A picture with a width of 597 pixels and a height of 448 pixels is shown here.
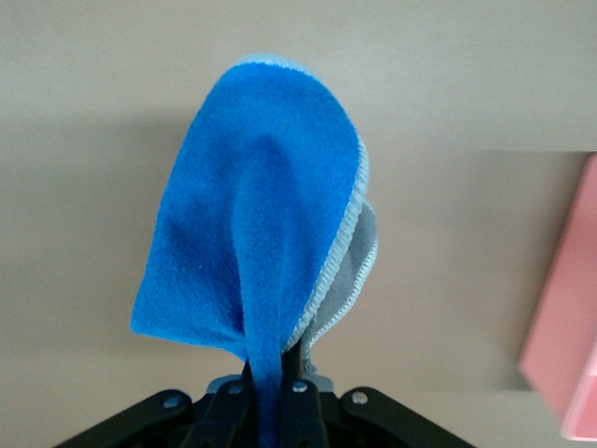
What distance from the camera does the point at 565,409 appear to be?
1.359 ft

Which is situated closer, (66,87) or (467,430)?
(66,87)

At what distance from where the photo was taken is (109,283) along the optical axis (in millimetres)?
436

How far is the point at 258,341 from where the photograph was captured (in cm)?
13.0

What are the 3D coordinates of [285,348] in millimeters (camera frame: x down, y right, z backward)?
(48, -6, -142)

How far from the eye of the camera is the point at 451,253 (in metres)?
0.43

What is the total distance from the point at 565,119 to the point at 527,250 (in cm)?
15.3

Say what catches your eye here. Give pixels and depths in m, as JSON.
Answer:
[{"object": "cloth", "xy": [252, 214], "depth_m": 0.151}]

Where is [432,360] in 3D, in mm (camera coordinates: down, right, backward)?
(182, 177, -483)

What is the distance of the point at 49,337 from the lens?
45.7cm

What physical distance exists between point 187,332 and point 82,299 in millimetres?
358

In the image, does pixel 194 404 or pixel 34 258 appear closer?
pixel 194 404

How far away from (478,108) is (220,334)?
1.190 ft

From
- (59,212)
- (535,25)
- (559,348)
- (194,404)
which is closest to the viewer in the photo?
(194,404)

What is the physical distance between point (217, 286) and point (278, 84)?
0.10m

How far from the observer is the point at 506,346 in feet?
1.57

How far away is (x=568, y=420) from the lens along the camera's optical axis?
0.41 metres

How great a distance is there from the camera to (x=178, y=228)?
0.17 metres
